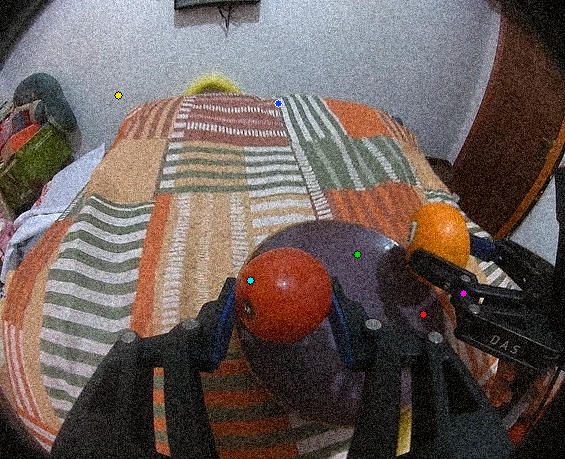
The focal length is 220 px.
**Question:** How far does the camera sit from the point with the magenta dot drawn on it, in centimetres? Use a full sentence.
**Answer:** The range from the camera to the point with the magenta dot drawn on it is 8.5 cm.

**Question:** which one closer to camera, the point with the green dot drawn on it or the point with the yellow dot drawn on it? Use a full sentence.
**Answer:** Of the point with the green dot drawn on it and the point with the yellow dot drawn on it, the lower depth value goes to the point with the green dot drawn on it.

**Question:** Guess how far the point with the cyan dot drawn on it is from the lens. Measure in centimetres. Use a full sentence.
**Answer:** From the viewpoint of this photo, the point with the cyan dot drawn on it is 9.3 cm away.

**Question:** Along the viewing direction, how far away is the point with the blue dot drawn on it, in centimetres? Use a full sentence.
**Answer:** Seen from the camera, the point with the blue dot drawn on it lies at a depth of 40.6 cm.

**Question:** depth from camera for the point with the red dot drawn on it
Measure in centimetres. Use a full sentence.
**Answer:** The camera is separated from the point with the red dot drawn on it by 16.4 cm.

